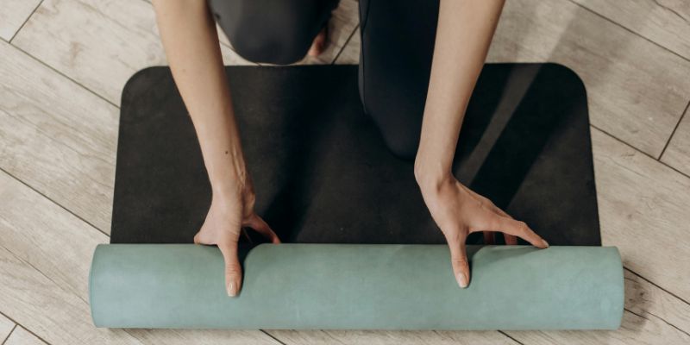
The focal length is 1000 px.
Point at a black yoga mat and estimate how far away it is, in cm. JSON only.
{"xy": [355, 160], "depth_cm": 140.0}
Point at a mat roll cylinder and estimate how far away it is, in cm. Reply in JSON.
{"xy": [353, 287], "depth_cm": 121.7}
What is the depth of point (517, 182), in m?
1.38
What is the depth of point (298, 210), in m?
1.37
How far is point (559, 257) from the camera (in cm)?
122.3
